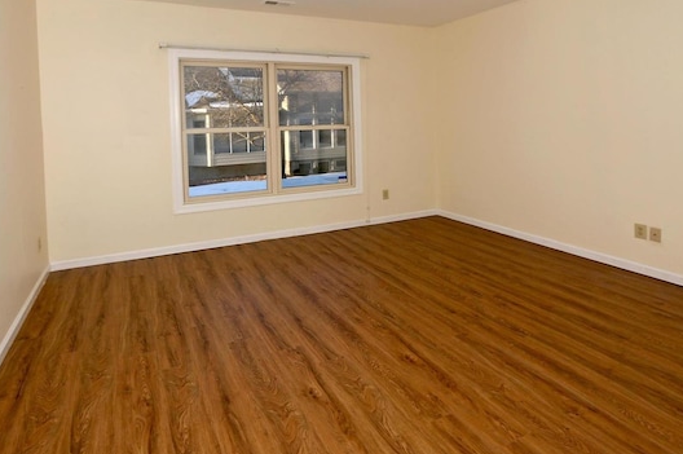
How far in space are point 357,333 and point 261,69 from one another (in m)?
3.24

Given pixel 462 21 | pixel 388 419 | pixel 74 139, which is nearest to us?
pixel 388 419

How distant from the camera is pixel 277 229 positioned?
5154mm

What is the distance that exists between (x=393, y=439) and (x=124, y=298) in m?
2.38

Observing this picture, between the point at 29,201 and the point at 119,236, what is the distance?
1.05 meters

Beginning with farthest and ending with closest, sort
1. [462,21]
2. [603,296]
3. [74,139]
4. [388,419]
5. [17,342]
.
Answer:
[462,21], [74,139], [603,296], [17,342], [388,419]

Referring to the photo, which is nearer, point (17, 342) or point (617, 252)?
point (17, 342)

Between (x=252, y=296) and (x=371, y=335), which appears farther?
(x=252, y=296)

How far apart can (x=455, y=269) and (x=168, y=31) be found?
3.37 m

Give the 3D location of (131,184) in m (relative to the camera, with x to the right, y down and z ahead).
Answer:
(-1.97, -0.40, 4.32)

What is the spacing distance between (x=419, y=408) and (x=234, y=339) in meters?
1.17

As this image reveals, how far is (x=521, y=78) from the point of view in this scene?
4739mm

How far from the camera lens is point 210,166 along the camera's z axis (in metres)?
4.81

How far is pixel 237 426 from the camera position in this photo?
1940 millimetres

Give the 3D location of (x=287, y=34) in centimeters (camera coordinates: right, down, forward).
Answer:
(-56, -201, 489)

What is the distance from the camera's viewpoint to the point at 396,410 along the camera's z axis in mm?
2062

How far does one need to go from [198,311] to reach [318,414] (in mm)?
1451

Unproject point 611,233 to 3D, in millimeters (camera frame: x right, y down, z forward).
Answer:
(2253, 53, 4087)

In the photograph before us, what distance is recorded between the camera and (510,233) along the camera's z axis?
512cm

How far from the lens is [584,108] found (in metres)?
4.16

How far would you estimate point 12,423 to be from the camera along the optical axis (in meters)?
1.93

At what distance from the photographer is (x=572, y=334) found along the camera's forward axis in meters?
2.80

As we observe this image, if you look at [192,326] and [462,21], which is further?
[462,21]
